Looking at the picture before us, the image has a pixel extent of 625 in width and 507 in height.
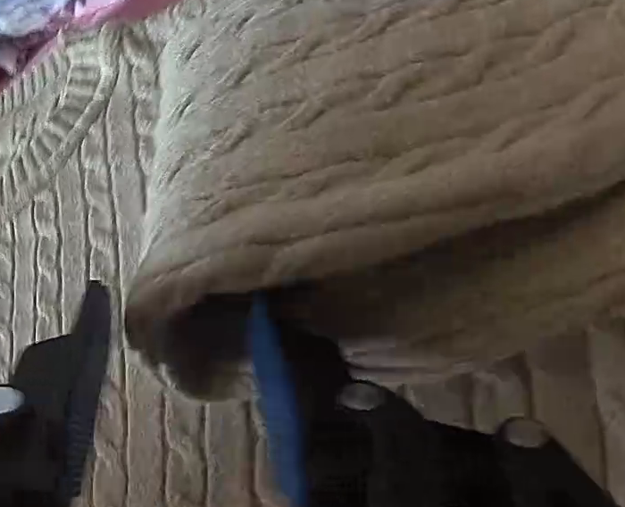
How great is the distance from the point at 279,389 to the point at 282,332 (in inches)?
0.57

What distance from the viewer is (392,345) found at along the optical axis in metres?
0.11

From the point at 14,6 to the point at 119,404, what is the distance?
20.0 cm

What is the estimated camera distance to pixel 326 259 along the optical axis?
0.320ft

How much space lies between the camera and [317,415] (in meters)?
0.08

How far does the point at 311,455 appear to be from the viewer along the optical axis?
2.95 inches

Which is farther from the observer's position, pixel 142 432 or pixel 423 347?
pixel 142 432

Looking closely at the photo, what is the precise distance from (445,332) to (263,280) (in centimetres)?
3.9

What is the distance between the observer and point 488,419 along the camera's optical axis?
114 millimetres

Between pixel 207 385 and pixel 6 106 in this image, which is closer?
pixel 207 385

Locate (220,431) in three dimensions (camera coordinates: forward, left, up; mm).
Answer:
(142, 22, -48)

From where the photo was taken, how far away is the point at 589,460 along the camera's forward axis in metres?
0.10

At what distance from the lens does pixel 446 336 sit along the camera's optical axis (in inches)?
4.29

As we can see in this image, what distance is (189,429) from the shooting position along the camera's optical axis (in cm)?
14.6

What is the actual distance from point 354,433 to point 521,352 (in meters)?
0.06

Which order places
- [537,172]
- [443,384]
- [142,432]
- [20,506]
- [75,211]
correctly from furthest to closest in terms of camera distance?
1. [75,211]
2. [142,432]
3. [443,384]
4. [537,172]
5. [20,506]

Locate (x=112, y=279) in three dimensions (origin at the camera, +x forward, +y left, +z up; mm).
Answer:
(178, 67, -10)

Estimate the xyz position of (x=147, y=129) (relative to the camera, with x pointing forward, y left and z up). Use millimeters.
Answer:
(195, 61, 46)

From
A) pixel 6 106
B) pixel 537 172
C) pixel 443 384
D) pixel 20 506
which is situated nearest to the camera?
pixel 20 506

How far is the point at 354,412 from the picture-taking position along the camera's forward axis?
0.262 feet

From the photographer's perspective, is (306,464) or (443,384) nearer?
(306,464)

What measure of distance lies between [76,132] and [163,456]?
14.3cm

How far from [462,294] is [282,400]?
4.3 cm
